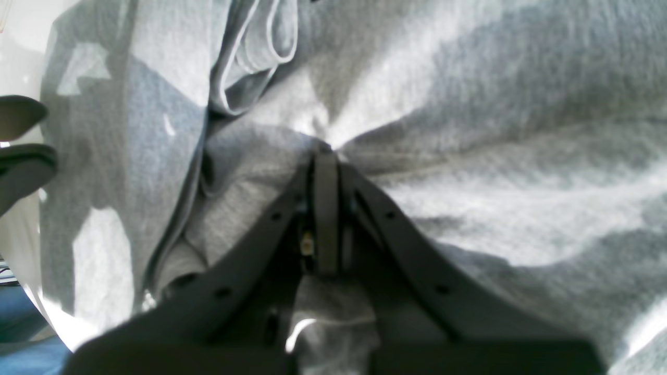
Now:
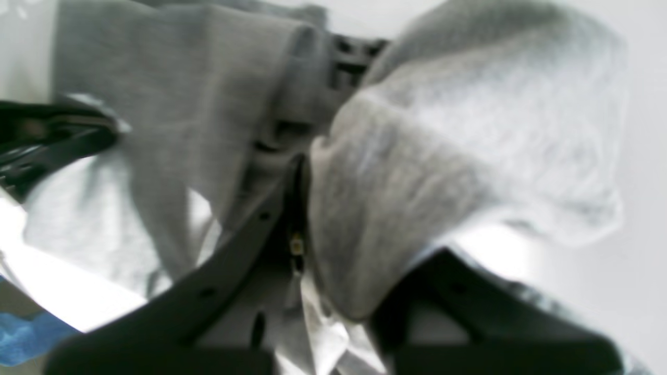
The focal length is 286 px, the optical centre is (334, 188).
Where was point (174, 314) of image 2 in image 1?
on the gripper
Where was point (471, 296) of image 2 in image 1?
on the gripper
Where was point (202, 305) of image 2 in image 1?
on the gripper
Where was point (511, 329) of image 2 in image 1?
on the gripper
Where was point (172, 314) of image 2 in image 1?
on the gripper
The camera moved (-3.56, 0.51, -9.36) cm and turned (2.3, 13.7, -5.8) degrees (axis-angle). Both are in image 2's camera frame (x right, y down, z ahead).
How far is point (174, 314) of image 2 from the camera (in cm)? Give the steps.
In image 1: it moves with the camera, so can't triangulate
Depth ~ 5.3 cm
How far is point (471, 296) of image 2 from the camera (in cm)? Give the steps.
In image 1: it moves with the camera, so can't triangulate
Depth ~ 5.7 cm
